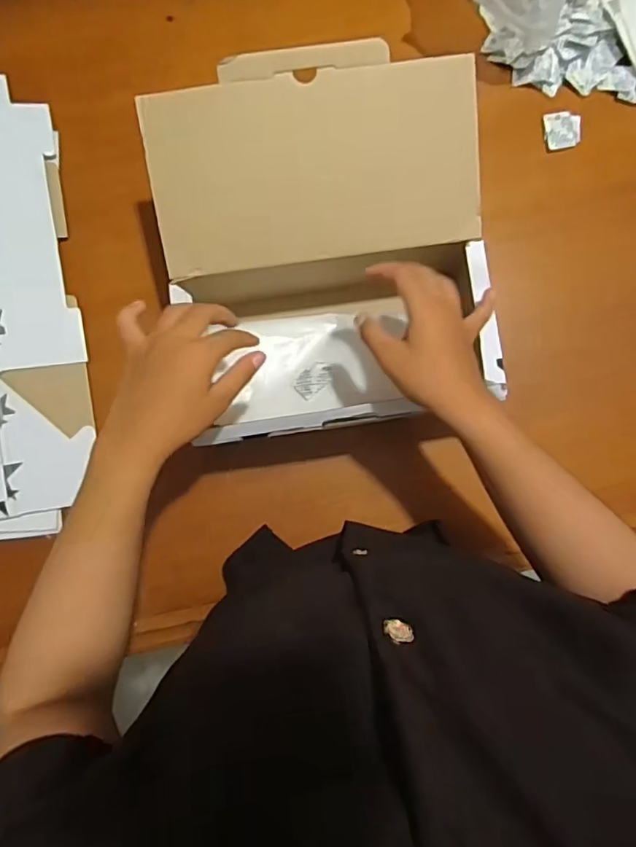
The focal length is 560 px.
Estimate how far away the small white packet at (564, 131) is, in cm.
60.9
